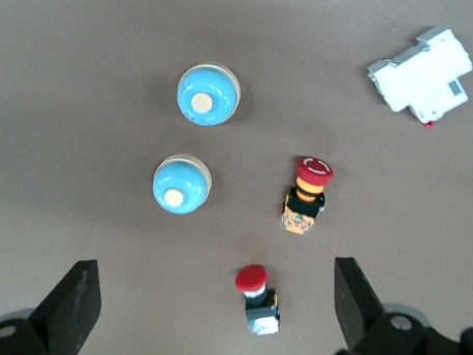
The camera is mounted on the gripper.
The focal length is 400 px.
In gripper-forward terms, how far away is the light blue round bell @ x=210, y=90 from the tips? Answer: Roughly 22.1 centimetres ahead of the tips.
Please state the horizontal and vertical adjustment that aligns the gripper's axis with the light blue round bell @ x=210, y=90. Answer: You'd move 1.8 centimetres left and 6.3 centimetres up.
